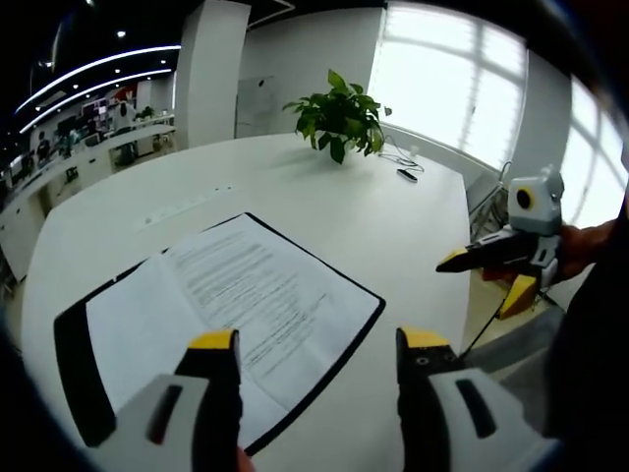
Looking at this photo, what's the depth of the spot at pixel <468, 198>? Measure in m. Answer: 0.838 metres
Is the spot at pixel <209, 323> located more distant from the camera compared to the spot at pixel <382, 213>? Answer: no
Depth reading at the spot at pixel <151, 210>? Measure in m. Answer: 0.376 metres
